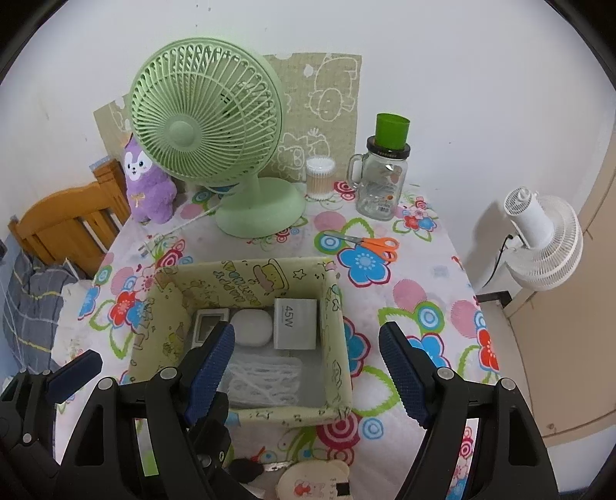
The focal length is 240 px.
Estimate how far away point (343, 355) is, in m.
0.175
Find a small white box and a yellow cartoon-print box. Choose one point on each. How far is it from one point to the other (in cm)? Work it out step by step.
Small white box: at (293, 315), depth: about 25.0 cm
Yellow cartoon-print box: at (184, 289), depth: about 25.8 cm
Gap across the image: about 13.5 cm
Depth gap = 25.8 - 25.0 = 0.8 cm
Total distance = sqrt(gap across the image^2 + depth gap^2) = sqrt(13.5^2 + 0.8^2) = 13.5 cm
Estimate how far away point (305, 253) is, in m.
0.372
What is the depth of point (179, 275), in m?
0.240
